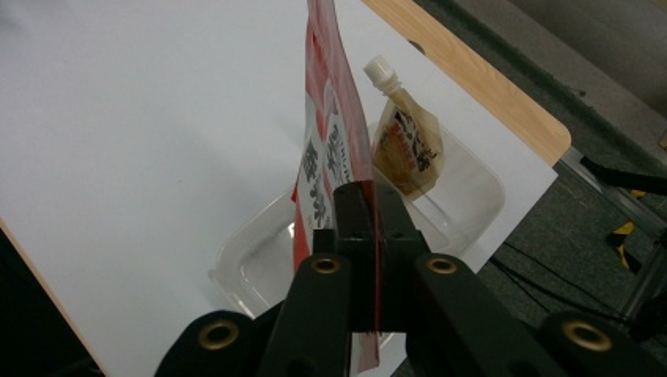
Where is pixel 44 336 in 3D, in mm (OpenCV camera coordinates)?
(-281, 146, 331)

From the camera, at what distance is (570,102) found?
128.7 centimetres

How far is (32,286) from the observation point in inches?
13.87

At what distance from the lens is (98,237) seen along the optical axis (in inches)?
12.91

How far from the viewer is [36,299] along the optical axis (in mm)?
345

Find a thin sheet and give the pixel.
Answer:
[331, 148]

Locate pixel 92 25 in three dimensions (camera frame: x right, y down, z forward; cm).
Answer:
(-29.6, -20.0, 41.7)

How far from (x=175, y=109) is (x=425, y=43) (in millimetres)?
356

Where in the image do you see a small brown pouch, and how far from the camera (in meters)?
(406, 137), 0.298 meters

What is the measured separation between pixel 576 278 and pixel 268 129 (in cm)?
113.7

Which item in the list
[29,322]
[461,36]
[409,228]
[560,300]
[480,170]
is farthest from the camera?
[461,36]

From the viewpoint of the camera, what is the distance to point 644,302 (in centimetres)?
103.8

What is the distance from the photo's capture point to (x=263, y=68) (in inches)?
16.71

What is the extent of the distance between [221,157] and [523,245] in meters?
1.04

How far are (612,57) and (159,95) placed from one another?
174.2cm

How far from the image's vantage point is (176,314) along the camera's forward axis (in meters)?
0.31

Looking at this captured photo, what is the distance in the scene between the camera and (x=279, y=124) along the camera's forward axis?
0.40 metres

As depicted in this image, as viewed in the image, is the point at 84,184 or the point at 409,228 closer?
the point at 409,228

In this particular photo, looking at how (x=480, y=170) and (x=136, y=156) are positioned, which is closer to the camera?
(x=480, y=170)
